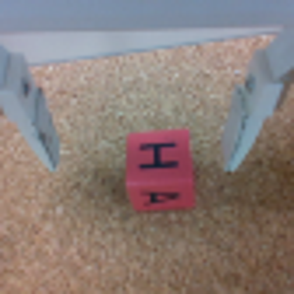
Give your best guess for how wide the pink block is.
3.3 centimeters.

